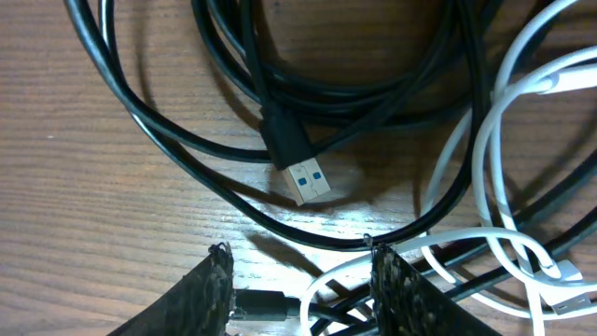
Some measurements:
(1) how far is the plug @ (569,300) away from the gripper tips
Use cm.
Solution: Approx. 10.9 centimetres.
